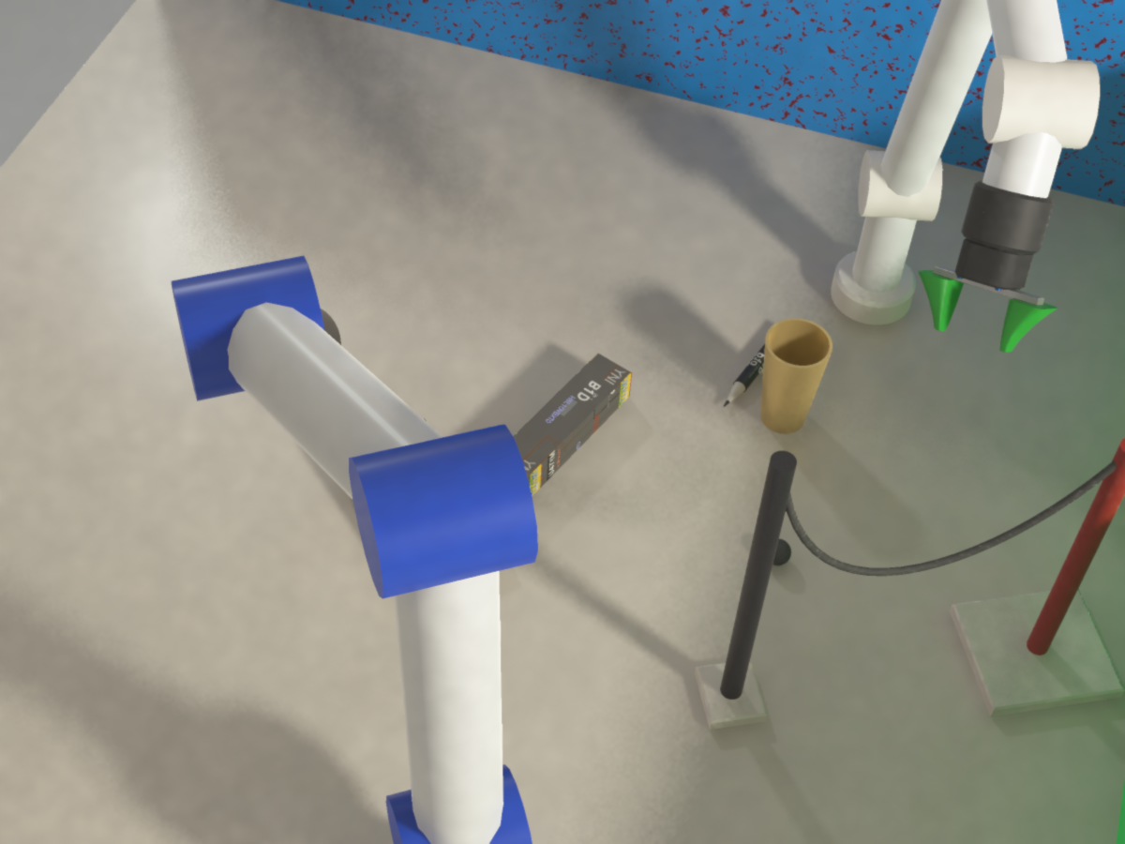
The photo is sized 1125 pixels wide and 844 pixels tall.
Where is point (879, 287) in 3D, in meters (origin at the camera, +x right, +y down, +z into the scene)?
(0.341, -0.145, 1.824)

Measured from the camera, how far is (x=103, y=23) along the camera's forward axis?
11.526 ft

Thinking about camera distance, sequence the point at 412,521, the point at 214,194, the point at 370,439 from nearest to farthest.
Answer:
the point at 412,521 → the point at 370,439 → the point at 214,194

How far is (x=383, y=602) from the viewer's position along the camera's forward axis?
1.60 metres

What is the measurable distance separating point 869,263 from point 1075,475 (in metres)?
0.31

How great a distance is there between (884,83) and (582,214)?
15.06 inches

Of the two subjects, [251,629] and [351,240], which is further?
[351,240]

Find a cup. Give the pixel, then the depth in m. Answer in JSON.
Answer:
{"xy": [792, 372], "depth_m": 1.660}

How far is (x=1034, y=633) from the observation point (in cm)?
155.5

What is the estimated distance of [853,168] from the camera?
2008 millimetres

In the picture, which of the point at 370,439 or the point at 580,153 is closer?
the point at 370,439

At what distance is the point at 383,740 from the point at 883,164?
0.75 meters

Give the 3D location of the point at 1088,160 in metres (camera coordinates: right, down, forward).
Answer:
(0.605, -0.300, 1.953)

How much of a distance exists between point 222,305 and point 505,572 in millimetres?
537

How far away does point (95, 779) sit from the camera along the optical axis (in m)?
1.47

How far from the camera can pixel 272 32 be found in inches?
83.67

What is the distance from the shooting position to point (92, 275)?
1.85 meters

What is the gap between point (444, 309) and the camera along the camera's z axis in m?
1.84
